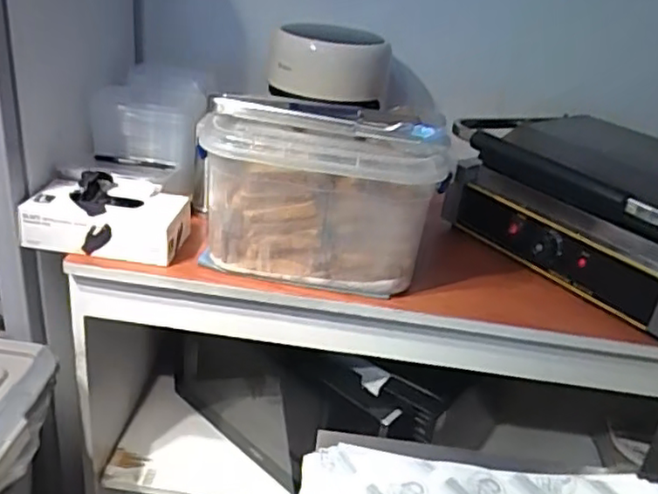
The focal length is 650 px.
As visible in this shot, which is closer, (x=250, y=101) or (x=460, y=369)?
(x=250, y=101)

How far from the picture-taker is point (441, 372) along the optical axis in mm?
990

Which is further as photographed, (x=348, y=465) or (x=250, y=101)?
(x=250, y=101)

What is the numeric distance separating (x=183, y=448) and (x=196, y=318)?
0.375m

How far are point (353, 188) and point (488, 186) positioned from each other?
37.0cm

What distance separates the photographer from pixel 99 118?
1.073 meters

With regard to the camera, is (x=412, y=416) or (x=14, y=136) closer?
(x=14, y=136)

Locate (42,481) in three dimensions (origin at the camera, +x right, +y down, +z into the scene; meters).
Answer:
(-0.505, 0.413, 1.149)

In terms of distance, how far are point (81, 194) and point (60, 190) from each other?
32mm

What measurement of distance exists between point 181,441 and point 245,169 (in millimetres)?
610

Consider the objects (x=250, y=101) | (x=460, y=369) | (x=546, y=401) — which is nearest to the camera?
(x=250, y=101)

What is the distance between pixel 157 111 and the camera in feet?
3.500

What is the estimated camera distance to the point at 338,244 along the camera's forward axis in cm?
88.8

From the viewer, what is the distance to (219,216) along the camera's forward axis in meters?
0.888

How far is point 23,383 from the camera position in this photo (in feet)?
2.974

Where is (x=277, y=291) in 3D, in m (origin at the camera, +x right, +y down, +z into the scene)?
(-0.073, 0.063, 0.913)

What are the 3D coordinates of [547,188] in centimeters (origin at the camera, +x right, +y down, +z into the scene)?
(37.4, -9.9, 111.4)

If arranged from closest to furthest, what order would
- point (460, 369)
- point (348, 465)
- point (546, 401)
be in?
point (348, 465) < point (460, 369) < point (546, 401)

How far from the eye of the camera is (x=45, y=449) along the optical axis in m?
1.109

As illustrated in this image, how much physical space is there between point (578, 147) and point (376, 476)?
2.608 feet

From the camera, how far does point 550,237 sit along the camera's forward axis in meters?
0.982

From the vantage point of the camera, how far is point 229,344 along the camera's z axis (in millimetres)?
1327

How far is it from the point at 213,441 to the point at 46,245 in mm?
499
